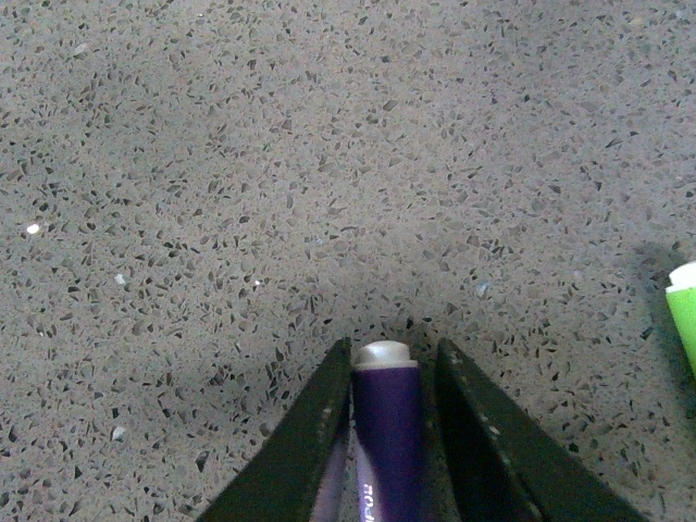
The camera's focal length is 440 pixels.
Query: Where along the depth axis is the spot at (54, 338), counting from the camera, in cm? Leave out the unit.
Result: 11.4
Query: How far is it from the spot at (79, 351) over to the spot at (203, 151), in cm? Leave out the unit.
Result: 6.4
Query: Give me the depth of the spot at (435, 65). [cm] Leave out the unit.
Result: 12.7
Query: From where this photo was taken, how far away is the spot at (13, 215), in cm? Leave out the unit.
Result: 12.6
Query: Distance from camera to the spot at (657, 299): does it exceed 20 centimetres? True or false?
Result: False.
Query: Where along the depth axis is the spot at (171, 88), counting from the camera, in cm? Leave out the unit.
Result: 13.3
